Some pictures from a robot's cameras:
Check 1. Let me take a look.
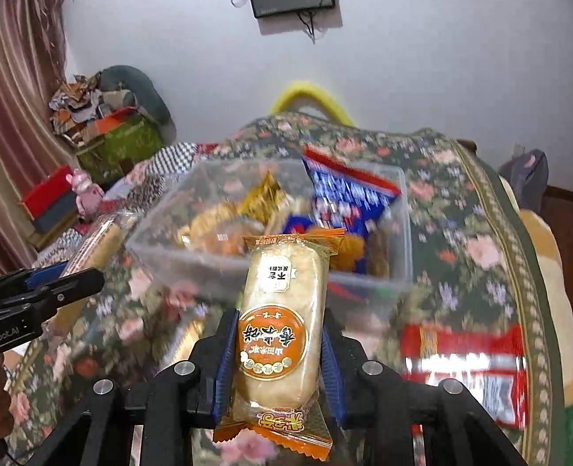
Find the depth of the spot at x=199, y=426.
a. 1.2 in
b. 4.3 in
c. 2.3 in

c

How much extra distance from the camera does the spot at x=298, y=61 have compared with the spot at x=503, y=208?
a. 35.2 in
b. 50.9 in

a

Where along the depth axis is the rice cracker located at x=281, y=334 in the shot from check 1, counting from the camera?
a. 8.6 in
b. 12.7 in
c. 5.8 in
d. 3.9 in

d

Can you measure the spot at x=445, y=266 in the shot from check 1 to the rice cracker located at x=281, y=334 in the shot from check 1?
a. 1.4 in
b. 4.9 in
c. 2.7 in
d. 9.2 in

d

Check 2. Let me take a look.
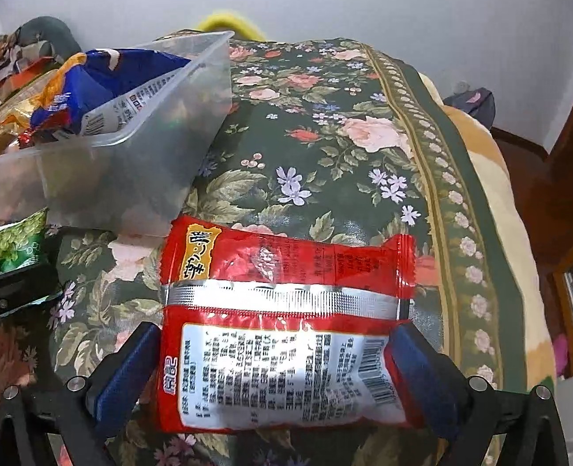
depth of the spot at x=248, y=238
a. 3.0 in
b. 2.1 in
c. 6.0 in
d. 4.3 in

d

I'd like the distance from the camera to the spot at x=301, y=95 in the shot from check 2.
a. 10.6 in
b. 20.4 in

a

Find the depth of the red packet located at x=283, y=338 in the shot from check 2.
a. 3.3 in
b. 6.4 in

a

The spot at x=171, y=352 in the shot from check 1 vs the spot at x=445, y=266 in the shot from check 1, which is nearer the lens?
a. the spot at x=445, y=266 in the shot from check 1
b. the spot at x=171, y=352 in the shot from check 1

b

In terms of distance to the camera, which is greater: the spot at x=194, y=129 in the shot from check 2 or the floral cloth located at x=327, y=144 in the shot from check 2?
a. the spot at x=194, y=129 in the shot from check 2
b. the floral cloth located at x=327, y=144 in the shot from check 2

b

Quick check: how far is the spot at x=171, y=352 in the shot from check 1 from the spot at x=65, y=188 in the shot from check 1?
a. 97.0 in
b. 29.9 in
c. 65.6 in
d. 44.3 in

d

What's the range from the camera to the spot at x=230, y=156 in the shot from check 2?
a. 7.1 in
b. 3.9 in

a

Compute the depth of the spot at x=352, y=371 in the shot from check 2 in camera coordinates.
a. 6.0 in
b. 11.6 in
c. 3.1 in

c

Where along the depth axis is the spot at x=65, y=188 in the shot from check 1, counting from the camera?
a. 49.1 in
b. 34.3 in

b

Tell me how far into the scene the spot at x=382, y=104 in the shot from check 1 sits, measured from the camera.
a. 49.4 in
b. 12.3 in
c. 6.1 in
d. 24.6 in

a

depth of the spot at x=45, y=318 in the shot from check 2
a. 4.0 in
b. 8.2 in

a

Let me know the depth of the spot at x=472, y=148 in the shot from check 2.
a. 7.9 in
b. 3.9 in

a

